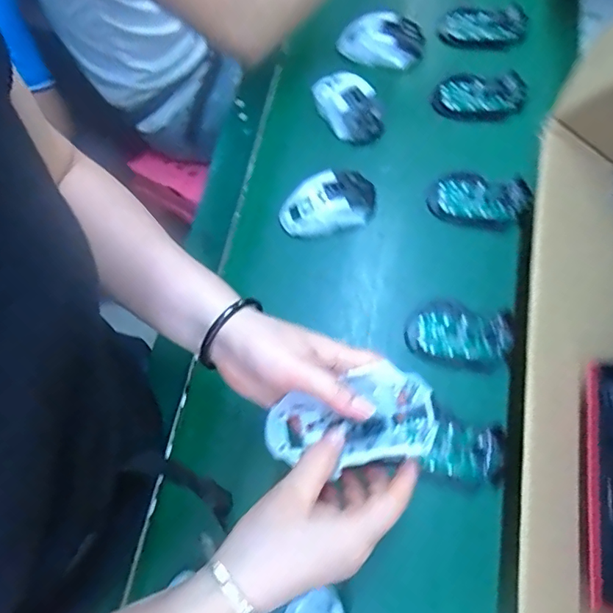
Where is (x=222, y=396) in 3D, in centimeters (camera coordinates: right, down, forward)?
(-9.4, 10.1, 56.3)

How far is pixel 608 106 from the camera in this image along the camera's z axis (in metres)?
0.597

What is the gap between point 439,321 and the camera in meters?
0.547

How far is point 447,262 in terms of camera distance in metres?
0.584

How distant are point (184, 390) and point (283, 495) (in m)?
0.275

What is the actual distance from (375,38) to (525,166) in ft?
0.888

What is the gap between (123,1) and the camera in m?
0.698

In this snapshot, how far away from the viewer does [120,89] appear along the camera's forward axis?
84.0 centimetres

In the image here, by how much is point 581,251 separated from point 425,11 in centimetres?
53.0

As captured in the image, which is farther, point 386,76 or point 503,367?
point 386,76

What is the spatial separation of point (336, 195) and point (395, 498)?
367 millimetres

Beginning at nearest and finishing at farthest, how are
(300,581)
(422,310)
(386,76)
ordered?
(300,581), (422,310), (386,76)

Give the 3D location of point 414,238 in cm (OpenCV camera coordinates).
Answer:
(12.9, -8.2, 60.4)

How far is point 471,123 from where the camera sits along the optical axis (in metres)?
0.661

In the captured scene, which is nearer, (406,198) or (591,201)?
(591,201)

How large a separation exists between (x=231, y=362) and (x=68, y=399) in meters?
0.119

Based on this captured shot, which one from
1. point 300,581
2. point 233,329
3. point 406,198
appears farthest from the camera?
point 406,198

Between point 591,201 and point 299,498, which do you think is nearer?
point 299,498

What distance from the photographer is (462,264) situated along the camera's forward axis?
0.577m

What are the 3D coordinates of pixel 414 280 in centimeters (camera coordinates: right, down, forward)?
(12.4, -3.0, 57.9)

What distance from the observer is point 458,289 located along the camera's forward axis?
0.563 m

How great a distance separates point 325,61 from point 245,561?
66.5cm

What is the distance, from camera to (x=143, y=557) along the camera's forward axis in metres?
0.488
